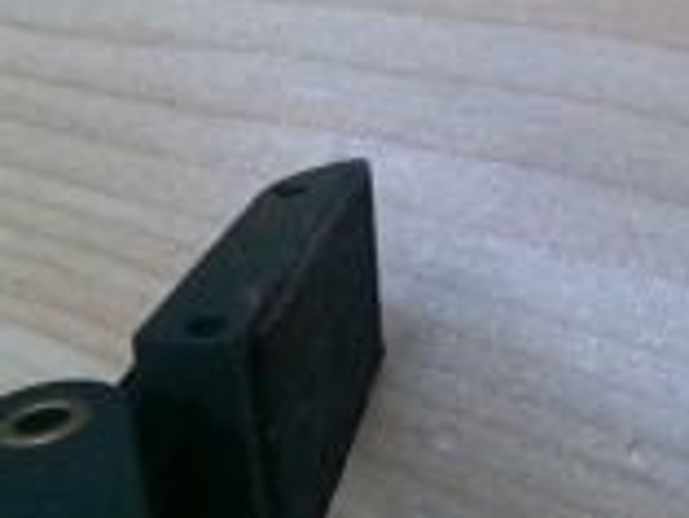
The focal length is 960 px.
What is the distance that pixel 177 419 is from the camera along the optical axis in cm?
7.0

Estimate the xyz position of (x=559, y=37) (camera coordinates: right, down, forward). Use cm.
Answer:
(2.9, -3.0, 12.5)

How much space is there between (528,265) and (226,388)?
54mm

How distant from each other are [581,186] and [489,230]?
13 mm

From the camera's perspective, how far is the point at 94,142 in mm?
132

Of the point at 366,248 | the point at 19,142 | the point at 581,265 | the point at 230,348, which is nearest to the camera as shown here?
the point at 230,348

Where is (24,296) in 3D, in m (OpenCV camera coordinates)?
(-0.036, 0.004, 0.125)

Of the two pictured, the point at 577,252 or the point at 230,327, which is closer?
the point at 230,327

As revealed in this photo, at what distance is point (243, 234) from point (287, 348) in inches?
0.52

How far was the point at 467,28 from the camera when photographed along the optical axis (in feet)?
0.42

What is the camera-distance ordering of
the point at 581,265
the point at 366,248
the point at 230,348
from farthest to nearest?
the point at 581,265 → the point at 366,248 → the point at 230,348

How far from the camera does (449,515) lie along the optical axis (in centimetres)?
10.4

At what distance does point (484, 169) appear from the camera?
0.12 m

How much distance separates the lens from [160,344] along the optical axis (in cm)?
6.8

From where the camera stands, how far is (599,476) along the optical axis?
0.10m

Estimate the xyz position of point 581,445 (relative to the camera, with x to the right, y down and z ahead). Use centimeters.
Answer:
(2.6, 2.1, 10.3)

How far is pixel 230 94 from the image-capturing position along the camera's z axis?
0.431 feet

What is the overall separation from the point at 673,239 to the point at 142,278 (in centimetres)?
6.4

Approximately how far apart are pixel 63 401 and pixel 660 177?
2.92 inches

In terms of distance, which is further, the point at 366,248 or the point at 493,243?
the point at 493,243

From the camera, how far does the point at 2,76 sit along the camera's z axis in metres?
0.14
